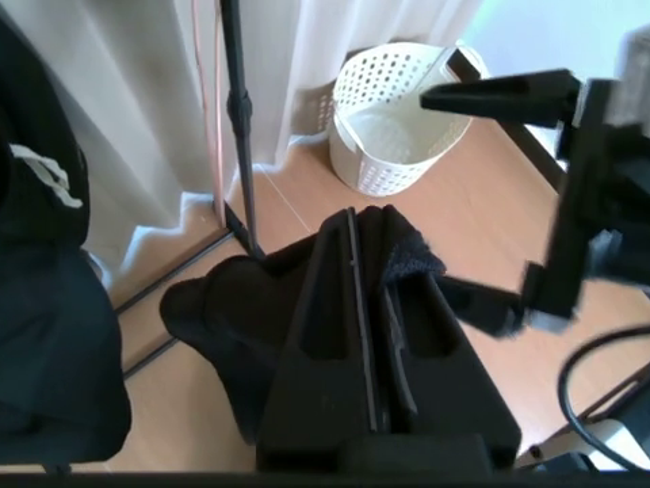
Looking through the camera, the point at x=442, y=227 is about 149.3 centimeters away.
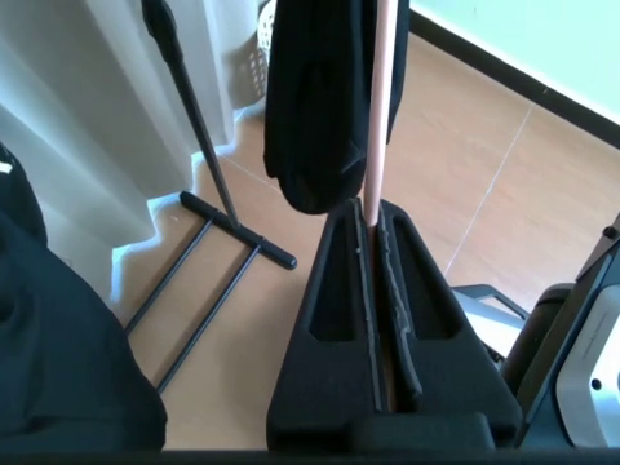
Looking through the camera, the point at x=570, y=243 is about 128.5 centimeters away.
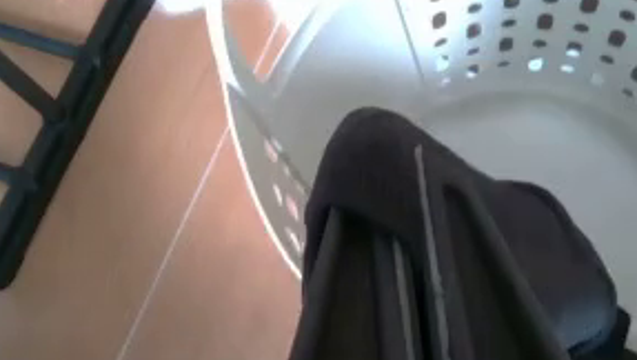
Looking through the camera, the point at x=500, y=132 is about 75.7 centimeters away.
